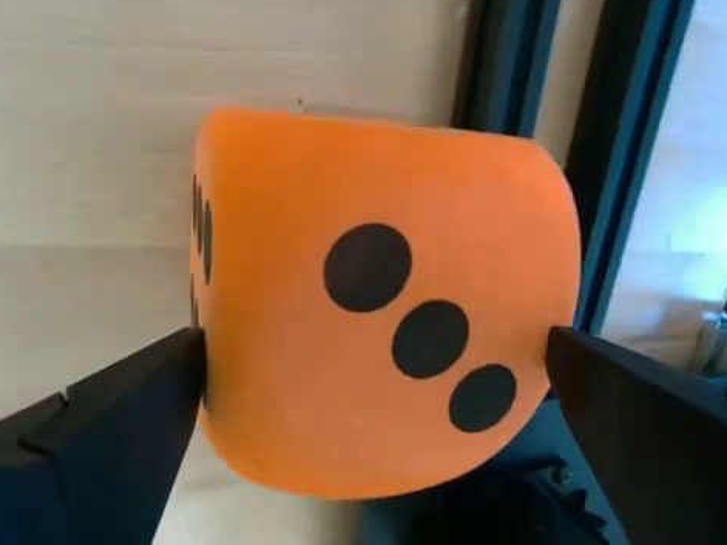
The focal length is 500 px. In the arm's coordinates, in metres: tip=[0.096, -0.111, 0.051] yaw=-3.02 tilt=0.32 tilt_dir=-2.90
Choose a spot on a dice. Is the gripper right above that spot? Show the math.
Dice: pixel (385, 243)
Going straight down, the gripper lands at: (385, 352)
Gap right in the image ≈ -0.004 m
Gap up in the image ≈ 0.027 m
Image right, in the arm's axes = (cos(yaw), sin(yaw)) = (cos(-3.02), sin(-3.02)) = (-0.993, -0.121)
Image up, in the arm's axes = (-sin(yaw), cos(yaw)) = (0.121, -0.993)
Move = gap right × image right + gap up × image up = -0.004 × (-0.993, -0.121) + 0.027 × (0.121, -0.993) = (0.007, -0.026) m
New position = tip + move = (0.096, -0.111) + (0.007, -0.026) = (0.103, -0.137) m
Length of the move = √(0.007² + (-0.026)²) = 0.027 m
Lined up (within 0.02 m)? 0.027 ≥ 0.02, so no
